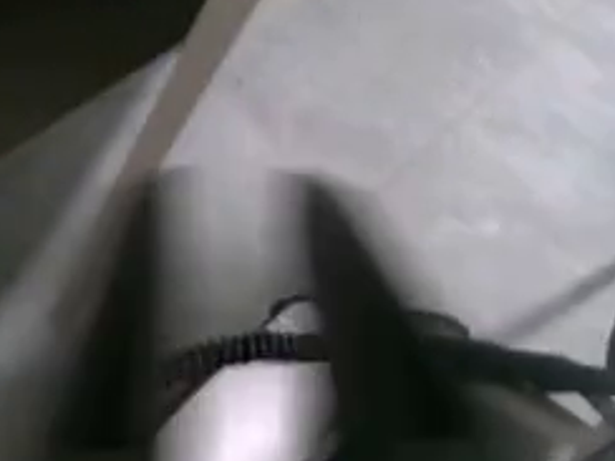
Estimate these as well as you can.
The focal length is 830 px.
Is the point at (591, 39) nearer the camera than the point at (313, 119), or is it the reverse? The point at (313, 119)
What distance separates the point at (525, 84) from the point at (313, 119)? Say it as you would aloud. Three hundred thirty-two millimetres
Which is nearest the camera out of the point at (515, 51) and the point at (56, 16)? The point at (56, 16)
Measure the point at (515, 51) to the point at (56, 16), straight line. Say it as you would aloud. Six hundred forty-nine millimetres
